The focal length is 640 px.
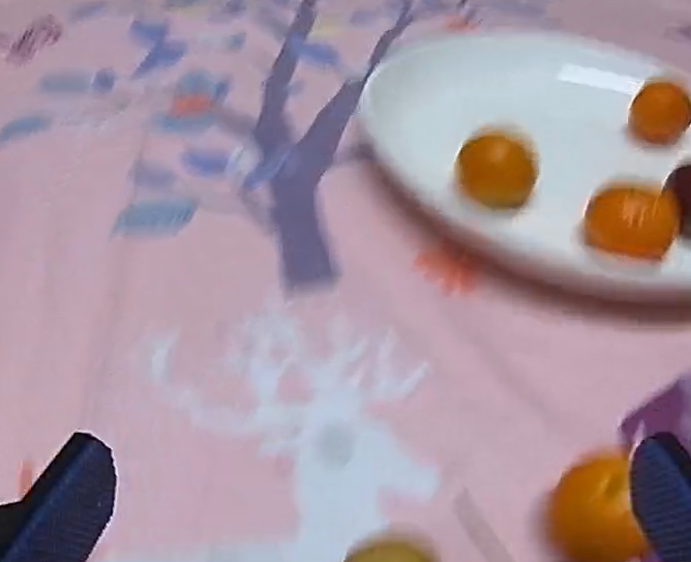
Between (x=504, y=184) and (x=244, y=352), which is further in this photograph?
(x=504, y=184)

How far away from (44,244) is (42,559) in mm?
228

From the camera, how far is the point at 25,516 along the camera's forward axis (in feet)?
0.263

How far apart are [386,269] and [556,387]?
8.8cm

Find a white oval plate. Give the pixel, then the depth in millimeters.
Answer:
(461,91), 379 millimeters

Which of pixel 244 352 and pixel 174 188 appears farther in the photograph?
pixel 174 188

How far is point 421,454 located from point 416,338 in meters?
0.051

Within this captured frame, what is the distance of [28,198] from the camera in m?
0.304

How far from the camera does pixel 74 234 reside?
284mm

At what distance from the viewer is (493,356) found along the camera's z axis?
24.0 centimetres

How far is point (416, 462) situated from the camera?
207 mm

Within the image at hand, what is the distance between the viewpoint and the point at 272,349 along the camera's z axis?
24.2 centimetres

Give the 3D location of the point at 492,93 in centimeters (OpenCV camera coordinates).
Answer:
(9.3, -11.9, 38.6)

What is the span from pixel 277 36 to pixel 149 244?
0.786 ft

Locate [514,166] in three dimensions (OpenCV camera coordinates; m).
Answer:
(0.076, -0.052, 0.278)

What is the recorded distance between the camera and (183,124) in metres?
0.360

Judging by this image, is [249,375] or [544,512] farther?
[249,375]

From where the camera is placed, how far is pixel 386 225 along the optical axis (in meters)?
0.294
